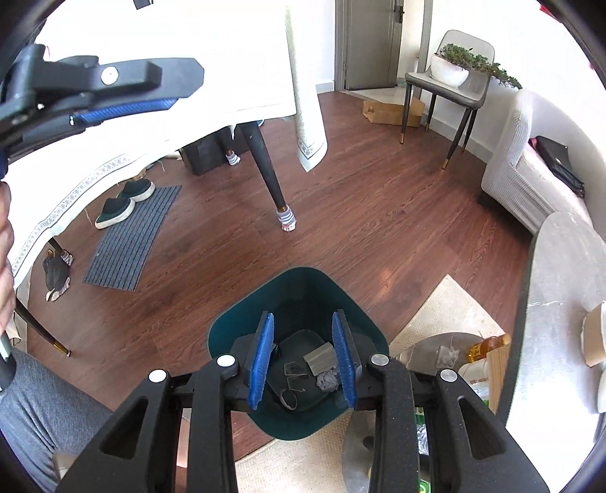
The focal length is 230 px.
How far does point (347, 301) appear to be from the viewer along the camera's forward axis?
35.5 centimetres

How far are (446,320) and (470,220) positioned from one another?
0.506 m

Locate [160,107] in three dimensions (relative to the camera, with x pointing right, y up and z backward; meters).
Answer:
(-0.075, 0.078, -0.087)

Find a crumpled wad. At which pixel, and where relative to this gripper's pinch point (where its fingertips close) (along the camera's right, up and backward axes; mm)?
(327, 380), offset (57, -257, -360)

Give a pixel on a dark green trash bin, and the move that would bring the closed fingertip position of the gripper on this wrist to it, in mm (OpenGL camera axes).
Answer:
[227,325], offset (-123, -77, -222)

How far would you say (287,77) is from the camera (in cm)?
32.9

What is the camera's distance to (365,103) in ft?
4.420

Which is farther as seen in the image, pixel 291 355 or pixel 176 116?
pixel 291 355

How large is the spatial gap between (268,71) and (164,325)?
28.12 inches

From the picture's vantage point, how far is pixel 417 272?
0.682 m

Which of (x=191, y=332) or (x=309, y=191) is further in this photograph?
(x=309, y=191)

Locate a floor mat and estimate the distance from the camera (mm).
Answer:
[132,231], 835 mm

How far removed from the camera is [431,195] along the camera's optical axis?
0.889 m

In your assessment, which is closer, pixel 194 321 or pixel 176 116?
pixel 176 116

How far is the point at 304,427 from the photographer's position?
0.290 meters

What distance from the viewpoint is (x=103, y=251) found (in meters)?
0.781

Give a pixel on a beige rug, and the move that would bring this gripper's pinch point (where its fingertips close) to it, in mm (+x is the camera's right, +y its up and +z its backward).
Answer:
(450, 314), offset (450, -144, -460)

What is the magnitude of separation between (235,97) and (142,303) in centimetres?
69.0

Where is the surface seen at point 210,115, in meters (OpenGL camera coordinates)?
(-0.163, 0.250, -0.336)

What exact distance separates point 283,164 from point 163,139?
0.776 metres

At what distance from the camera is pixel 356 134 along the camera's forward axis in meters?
1.208
